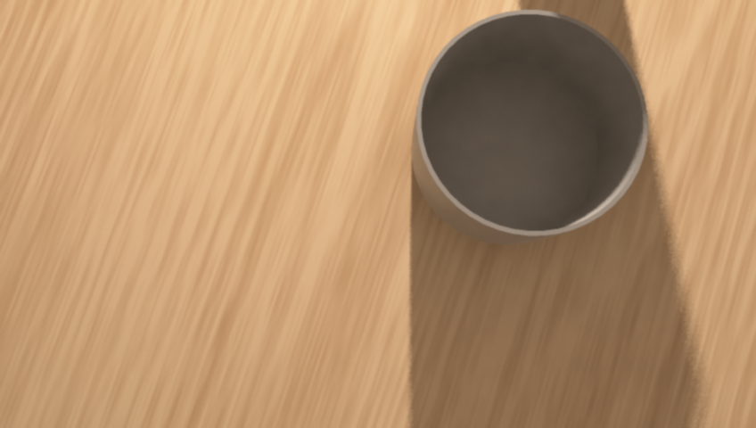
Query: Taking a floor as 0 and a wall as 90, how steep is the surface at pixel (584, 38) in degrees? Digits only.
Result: 90
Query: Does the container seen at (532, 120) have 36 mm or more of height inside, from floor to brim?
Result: yes
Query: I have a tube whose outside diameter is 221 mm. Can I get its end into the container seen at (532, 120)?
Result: no
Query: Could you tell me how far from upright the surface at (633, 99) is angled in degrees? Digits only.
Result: 0
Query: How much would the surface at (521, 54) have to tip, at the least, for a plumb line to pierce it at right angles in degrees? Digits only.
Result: 88
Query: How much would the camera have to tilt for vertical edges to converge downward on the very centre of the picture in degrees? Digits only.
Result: 7
